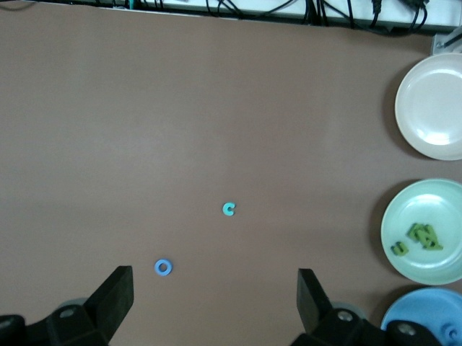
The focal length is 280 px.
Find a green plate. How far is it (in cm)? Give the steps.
Pixel: (430, 201)
Edges: (421, 180), (421, 282)
Apparent size = 282 − 180 = 102 px
True size ≈ 19.5 cm
Depth = focal length × true size / apparent size = 280 × 19.5 / 102 = 53.5 cm
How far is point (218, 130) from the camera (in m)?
0.551
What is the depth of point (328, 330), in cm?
9.5
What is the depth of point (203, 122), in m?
0.552
